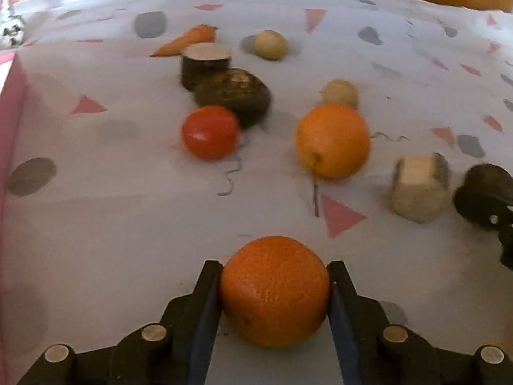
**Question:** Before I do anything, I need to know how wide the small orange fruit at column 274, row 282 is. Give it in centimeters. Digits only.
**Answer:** 3.4

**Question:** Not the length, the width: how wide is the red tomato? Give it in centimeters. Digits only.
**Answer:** 3.0

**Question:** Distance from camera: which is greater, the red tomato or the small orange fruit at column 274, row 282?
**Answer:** red tomato

